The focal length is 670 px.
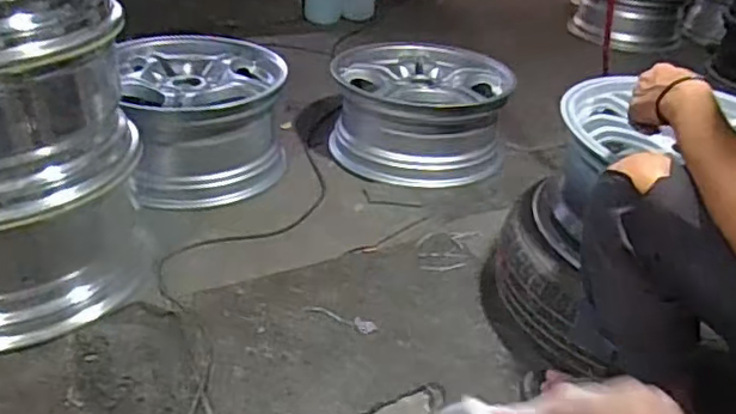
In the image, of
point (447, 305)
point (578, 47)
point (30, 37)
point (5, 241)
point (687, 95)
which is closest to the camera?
point (687, 95)

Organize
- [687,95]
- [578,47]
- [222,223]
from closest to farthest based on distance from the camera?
[687,95], [222,223], [578,47]

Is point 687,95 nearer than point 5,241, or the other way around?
point 687,95

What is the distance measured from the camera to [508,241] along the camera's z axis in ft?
3.739

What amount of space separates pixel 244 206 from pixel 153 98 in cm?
29.3

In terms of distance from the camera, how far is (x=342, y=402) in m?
1.003

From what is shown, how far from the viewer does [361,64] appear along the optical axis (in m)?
1.706

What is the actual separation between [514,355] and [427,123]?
26.22 inches

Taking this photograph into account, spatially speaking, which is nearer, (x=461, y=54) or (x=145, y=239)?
(x=145, y=239)

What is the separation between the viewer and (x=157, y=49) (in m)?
1.621

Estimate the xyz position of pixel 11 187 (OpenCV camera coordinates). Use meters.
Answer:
(-0.543, -0.030, 1.028)

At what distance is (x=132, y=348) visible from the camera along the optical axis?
1058 mm

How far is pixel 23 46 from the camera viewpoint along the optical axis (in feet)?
3.173

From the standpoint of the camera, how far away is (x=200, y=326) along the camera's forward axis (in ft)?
3.672

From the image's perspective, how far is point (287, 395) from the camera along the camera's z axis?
1.007m

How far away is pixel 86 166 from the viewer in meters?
1.104

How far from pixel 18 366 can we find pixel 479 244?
851 millimetres

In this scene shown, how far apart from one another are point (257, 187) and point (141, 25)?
3.475ft

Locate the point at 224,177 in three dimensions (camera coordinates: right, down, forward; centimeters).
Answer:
(-31.1, -6.3, 145.5)

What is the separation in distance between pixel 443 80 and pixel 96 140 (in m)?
0.848

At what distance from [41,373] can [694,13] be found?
2.278 m

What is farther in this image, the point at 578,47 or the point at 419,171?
the point at 578,47

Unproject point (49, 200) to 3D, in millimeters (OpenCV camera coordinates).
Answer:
(-504, -10, 1068)
